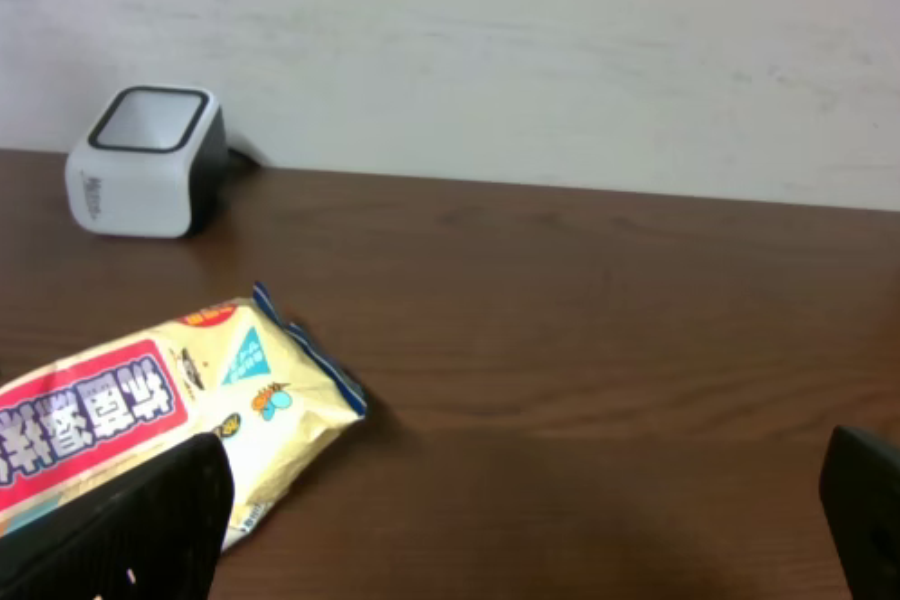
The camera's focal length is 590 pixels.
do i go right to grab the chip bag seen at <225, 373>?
No
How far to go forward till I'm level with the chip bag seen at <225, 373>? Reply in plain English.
About 0.152 m along the axis.
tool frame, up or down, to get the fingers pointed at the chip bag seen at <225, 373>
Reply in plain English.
Shift down.
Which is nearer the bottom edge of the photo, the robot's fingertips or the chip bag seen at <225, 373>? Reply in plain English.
The robot's fingertips are nearer the bottom of the photo than the chip bag seen at <225, 373>.
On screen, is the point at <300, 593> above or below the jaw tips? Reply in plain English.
In the image, the point at <300, 593> is below the jaw tips.
